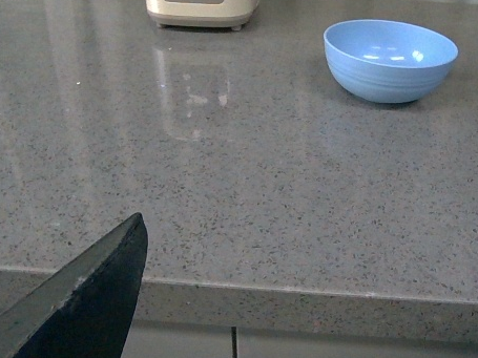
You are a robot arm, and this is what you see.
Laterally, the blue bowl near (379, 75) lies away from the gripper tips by 82 millimeters right.
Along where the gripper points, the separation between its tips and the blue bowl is 276 millimeters.
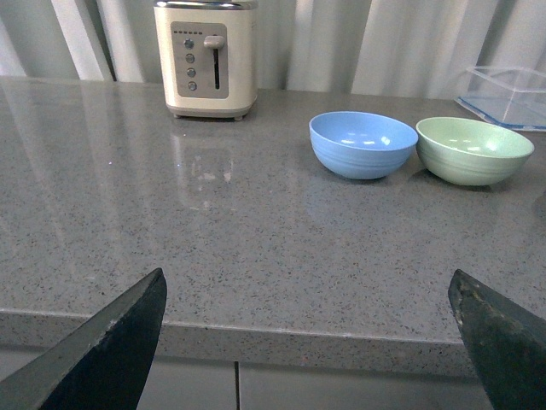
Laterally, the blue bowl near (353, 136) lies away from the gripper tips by 105 millimeters right.
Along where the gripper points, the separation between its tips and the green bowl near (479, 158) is 269 millimeters.
